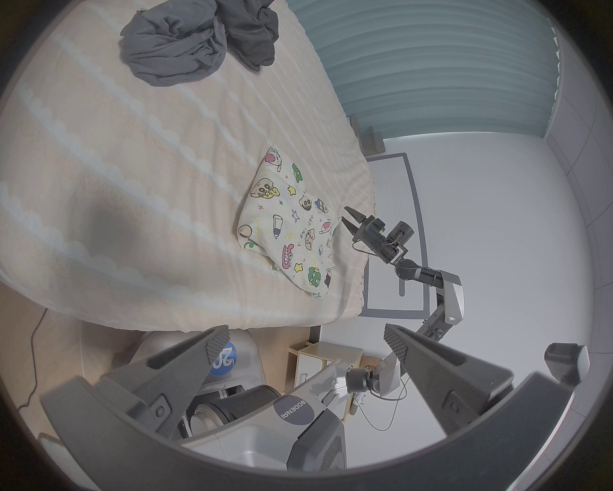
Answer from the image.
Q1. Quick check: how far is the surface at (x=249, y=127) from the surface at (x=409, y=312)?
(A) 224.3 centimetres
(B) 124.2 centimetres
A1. B

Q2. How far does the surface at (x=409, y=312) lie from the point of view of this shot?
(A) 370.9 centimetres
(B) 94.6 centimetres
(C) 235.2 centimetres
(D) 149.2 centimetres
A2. B

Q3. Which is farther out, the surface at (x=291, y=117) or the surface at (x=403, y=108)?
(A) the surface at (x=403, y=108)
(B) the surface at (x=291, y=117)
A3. A

